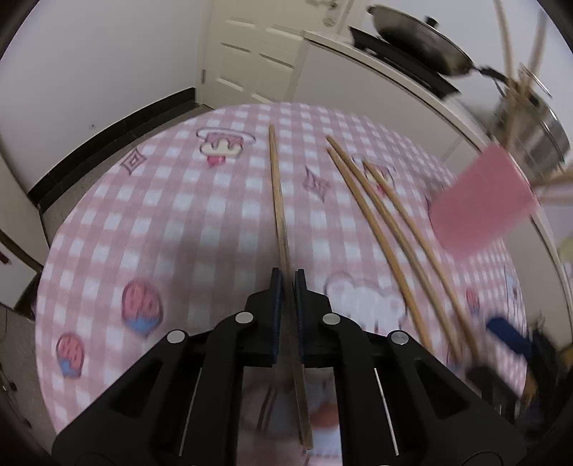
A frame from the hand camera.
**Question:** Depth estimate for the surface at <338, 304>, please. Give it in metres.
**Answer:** ~0.126 metres.

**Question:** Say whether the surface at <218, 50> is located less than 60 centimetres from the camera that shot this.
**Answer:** No.

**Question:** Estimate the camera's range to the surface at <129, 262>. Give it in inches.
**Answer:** ~4.1 inches.

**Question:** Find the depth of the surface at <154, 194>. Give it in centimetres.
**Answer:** ~13.4 centimetres.

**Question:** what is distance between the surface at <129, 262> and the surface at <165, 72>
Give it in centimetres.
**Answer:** ~148.5 centimetres.

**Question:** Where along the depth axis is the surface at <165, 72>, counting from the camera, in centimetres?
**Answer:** ~100.5 centimetres.

